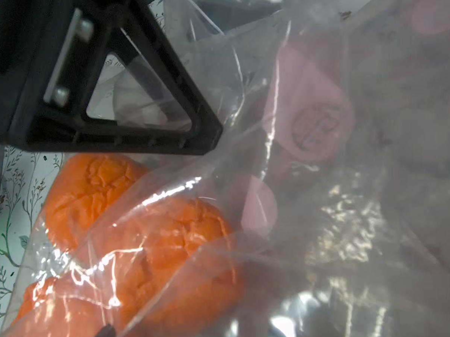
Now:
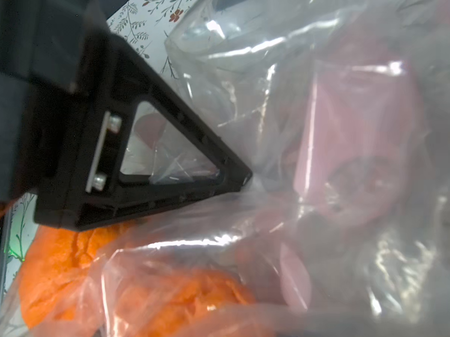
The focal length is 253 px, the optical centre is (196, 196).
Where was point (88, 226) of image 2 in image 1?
moved
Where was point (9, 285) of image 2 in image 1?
out of view
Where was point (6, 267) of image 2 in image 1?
out of view
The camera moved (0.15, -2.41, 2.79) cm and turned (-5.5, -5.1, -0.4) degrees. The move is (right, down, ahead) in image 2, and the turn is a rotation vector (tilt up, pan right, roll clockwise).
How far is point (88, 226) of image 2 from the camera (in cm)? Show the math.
Same point in image 1: it moved, so can't triangulate
Depth ≈ 9.5 cm
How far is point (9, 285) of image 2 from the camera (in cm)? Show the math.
Same point in image 1: out of view, so can't triangulate
Depth ≈ 20.9 cm
